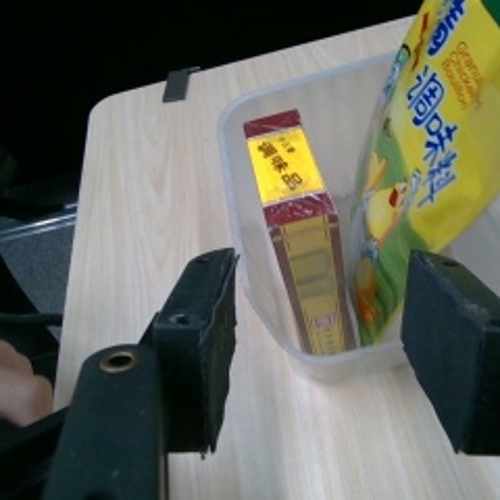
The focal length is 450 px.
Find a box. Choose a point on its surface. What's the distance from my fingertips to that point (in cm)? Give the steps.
Where the fingertips would meet: pixel (312, 276), depth ≈ 11.2 cm
Box: pixel (301, 223), depth ≈ 14.9 cm
Ahead = object depth - fingertip depth = 14.9 - 11.2 = 3.7 cm
Right of the fingertips ≈ -0.1 cm
Down from the fingertips ≈ -1.5 cm
Distance = sqrt(ahead^2 + right^2 + down^2) = sqrt(3.7^2 + (-0.1)^2 + (-1.5)^2) = 4.0 cm
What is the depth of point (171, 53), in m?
0.913
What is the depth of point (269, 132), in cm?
17.6
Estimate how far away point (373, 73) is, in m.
0.253
